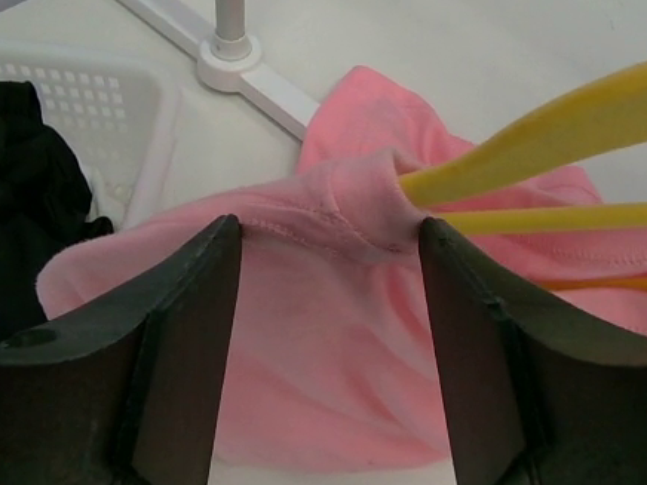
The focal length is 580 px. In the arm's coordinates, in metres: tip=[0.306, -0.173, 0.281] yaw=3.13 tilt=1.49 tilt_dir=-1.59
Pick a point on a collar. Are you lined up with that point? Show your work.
Collar: at (370, 206)
Spot straight below the gripper: (326, 300)
Error right in the picture: about 0.009 m
Error up in the picture: about 0.009 m
Picture right, in the arm's axes = (cos(yaw), sin(yaw)) = (cos(3.13), sin(3.13)) = (-1.000, 0.012)
Picture up, in the arm's axes = (-sin(yaw), cos(yaw)) = (-0.012, -1.000)
Move = error right * picture right + error up * picture up = 0.009 * (-1.000, 0.012) + 0.009 * (-0.012, -1.000) = (-0.009, -0.009) m
Goal = tip + move = (0.306, -0.173) + (-0.009, -0.009) = (0.297, -0.182) m
Length of the move = sqrt((-0.009)^2 + (-0.009)^2) = 0.013 m
Lined up (within 0.02 m)? 0.013 < 0.02, so yes
